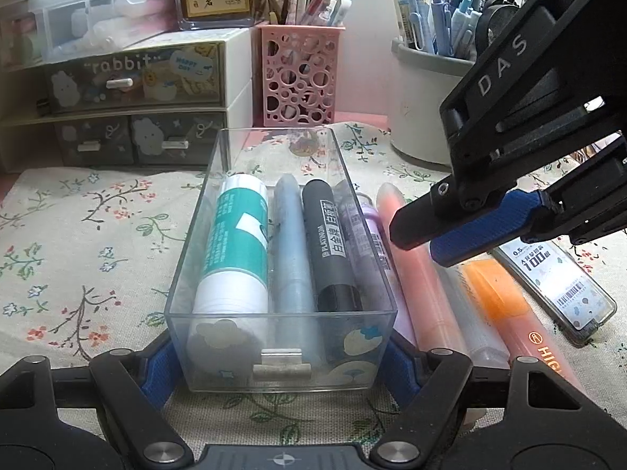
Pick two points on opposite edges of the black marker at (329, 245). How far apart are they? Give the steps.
Physical size ≈ 1.6 cm
Edge pixels: (308, 249), (343, 244)
Apparent size = √((343 − 308)² + (249 − 244)²) = 35 px
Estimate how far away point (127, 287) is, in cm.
18.5
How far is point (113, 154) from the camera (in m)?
0.285
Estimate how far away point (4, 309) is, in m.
0.169
